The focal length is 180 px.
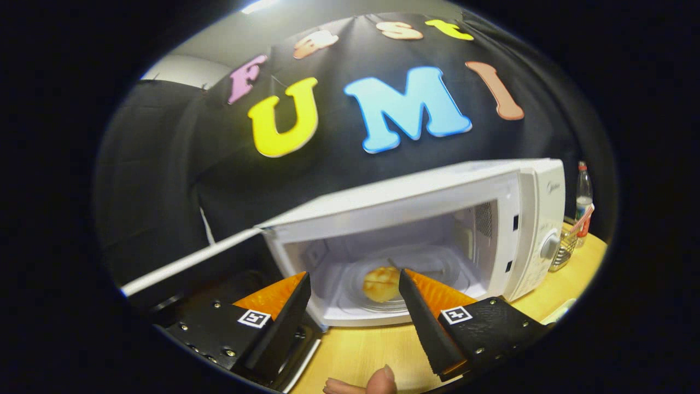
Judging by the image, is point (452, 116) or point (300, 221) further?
point (452, 116)

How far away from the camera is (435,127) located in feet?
1.403

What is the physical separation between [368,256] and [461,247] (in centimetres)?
23.3

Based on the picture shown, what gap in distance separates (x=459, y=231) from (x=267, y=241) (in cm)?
33.6

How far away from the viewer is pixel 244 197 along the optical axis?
1.971ft

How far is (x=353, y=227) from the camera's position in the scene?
16.8cm

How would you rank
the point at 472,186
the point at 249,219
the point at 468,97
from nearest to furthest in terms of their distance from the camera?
the point at 472,186 < the point at 468,97 < the point at 249,219

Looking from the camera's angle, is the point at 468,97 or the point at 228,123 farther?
the point at 228,123

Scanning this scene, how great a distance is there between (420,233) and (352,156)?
0.307 m

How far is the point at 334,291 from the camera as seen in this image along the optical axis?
1.042ft

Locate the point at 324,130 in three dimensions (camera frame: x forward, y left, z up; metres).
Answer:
(0.505, 0.093, 0.261)

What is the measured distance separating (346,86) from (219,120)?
0.670 meters

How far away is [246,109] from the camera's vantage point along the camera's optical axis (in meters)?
0.565

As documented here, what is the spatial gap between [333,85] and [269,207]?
0.535m

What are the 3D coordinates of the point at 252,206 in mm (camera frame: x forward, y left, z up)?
(598, 385, -10)

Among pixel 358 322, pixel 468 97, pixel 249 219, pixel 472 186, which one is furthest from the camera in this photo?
pixel 249 219

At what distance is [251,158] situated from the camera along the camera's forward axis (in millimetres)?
573

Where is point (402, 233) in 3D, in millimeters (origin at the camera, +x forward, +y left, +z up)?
(444, -124, -86)

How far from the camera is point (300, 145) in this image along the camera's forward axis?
0.528m

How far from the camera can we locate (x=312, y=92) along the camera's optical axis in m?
0.495

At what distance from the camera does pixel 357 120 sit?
0.480m

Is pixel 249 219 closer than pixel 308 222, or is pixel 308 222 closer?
pixel 308 222

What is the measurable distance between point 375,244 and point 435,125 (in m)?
0.418
